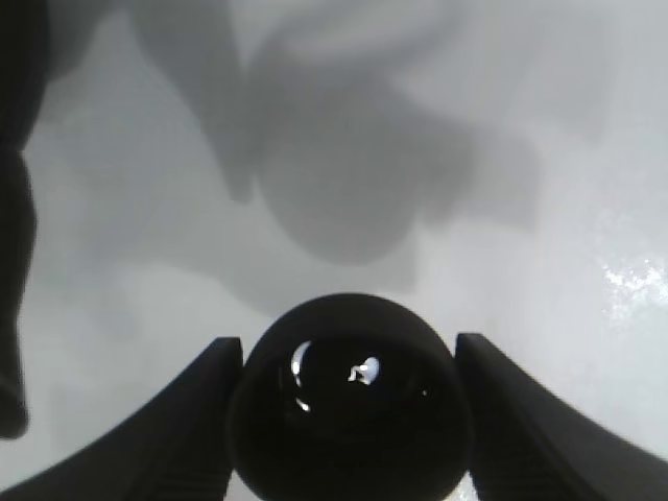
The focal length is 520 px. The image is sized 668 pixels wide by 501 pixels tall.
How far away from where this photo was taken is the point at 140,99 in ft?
0.563

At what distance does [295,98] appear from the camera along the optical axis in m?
0.165

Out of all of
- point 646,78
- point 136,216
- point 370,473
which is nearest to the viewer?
point 370,473

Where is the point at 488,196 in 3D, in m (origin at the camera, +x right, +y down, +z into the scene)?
(0.048, -0.011, 0.162)

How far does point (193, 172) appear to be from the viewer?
6.88 inches

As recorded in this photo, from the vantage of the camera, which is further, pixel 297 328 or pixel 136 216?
pixel 136 216

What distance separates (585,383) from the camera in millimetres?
170

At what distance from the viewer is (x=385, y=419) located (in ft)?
0.429

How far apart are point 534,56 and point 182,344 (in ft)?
0.492

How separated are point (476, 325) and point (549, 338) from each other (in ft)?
0.077

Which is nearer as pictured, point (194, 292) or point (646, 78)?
point (646, 78)

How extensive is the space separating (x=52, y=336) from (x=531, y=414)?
17.9 cm

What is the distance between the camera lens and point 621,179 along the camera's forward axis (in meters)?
0.157

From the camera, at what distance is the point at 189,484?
6.5cm

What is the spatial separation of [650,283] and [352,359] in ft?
0.324

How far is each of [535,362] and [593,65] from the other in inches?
3.66

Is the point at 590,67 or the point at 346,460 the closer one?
the point at 346,460

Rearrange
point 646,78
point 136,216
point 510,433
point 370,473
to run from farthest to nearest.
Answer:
point 136,216
point 646,78
point 370,473
point 510,433

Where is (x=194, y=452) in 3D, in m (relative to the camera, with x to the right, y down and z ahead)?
(-0.019, 0.031, 0.073)

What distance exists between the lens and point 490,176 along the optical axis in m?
0.160

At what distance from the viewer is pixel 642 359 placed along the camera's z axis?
168 millimetres

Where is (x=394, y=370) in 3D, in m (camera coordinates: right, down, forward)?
(0.015, 0.035, 0.134)
